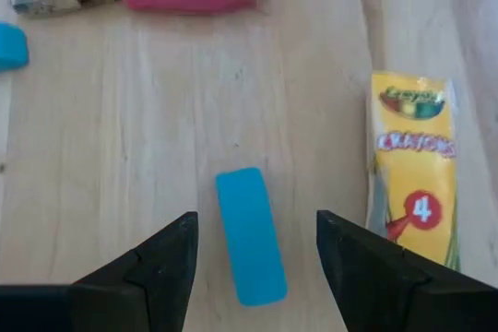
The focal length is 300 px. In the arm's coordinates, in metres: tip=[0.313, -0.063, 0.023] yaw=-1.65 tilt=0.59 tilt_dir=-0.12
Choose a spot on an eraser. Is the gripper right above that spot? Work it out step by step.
Eraser: pixel (250, 234)
Going straight down, the gripper lands at: (248, 225)
Offset right in the picture ≈ 0.000 m
Offset up in the picture ≈ -0.004 m
Picture right, in the arm's axes = (cos(yaw), sin(yaw)) = (cos(-1.65), sin(-1.65)) = (-0.079, -0.997)
Picture up, in the arm's axes = (-sin(yaw), cos(yaw)) = (0.997, -0.079)
Move = offset right × picture right + offset up × picture up = 0.000 × (-0.079, -0.997) + (-0.004) × (0.997, -0.079) = (-0.004, 0.000) m
Goal = tip + move = (0.313, -0.063) + (-0.004, 0.000) = (0.309, -0.063) m
Distance to move = √((-0.004)² + 0.000²) = 0.004 m
Lined up (within 0.02 m)? 0.004 < 0.02, so yes
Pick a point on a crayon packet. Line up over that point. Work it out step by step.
Crayon packet: pixel (416, 164)
Going straight down, the gripper lands at: (248, 225)
Offset right in the picture ≈ 0.073 m
Offset up in the picture ≈ 0.025 m
Picture right, in the arm's axes = (cos(yaw), sin(yaw)) = (cos(-1.65), sin(-1.65)) = (-0.079, -0.997)
Picture up, in the arm's axes = (-sin(yaw), cos(yaw)) = (0.997, -0.079)
Move = offset right × picture right + offset up × picture up = 0.073 × (-0.079, -0.997) + 0.025 × (0.997, -0.079) = (0.019, -0.075) m
Goal = tip + move = (0.313, -0.063) + (0.019, -0.075) = (0.332, -0.138) m
Distance to move = √(0.019² + (-0.075)²) = 0.077 m
Lined up before moving (within 0.02 m)? 0.077 ≥ 0.02, so no
